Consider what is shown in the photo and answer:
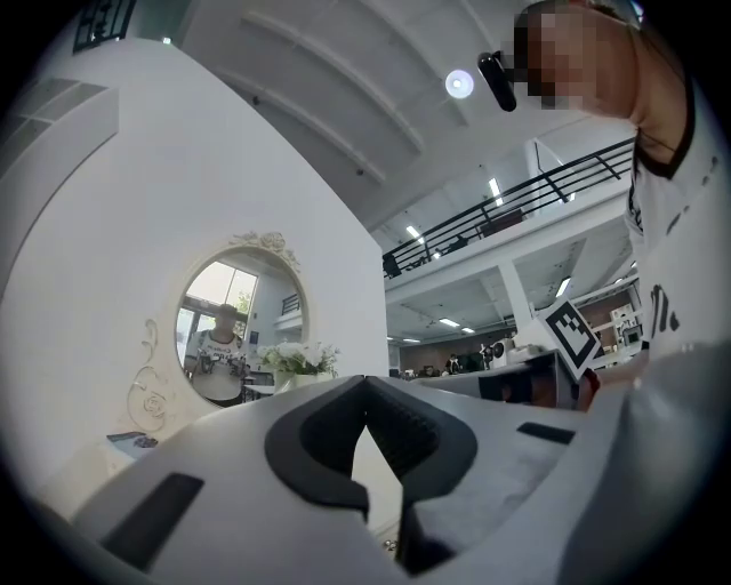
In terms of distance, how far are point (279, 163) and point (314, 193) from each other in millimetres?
287

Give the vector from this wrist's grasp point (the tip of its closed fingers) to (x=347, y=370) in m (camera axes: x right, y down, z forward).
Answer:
(-0.072, 0.301, 0.651)

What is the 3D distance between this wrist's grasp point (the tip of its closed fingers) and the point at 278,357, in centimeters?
47.0

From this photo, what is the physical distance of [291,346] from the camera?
49.3 centimetres

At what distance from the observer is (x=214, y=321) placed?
0.444 meters

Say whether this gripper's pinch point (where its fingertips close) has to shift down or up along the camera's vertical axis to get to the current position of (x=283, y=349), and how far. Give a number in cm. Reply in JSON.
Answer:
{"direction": "down", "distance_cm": 11.0}

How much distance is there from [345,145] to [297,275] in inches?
176.75

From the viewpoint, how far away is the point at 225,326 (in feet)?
1.531

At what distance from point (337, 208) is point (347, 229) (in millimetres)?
171

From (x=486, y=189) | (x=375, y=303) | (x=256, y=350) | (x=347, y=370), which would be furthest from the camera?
(x=486, y=189)

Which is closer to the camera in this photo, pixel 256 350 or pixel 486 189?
pixel 256 350

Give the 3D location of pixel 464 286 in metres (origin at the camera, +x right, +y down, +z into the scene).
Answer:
(2.019, -0.160, 3.116)

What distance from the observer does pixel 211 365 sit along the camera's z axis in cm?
39.7

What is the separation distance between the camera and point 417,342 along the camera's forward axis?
6.081m

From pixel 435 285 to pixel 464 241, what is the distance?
117.8cm

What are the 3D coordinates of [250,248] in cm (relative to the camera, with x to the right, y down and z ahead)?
(-41.8, -17.3, 57.7)

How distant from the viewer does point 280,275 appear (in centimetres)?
67.2

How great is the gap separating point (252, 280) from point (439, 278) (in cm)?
280.1

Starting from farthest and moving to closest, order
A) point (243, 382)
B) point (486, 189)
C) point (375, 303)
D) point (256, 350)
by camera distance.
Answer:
point (486, 189) > point (375, 303) > point (256, 350) > point (243, 382)

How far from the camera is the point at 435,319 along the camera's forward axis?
482.7 cm

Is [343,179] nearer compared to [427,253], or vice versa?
[427,253]

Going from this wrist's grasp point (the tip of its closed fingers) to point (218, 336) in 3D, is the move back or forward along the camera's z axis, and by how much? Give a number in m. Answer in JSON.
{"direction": "forward", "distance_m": 0.332}

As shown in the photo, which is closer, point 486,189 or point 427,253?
point 427,253

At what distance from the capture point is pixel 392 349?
19.283 ft

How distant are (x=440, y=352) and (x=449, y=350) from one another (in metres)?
0.344

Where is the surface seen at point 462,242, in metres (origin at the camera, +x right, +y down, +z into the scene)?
(1.967, -1.014, 3.048)

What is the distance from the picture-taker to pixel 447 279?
2670mm
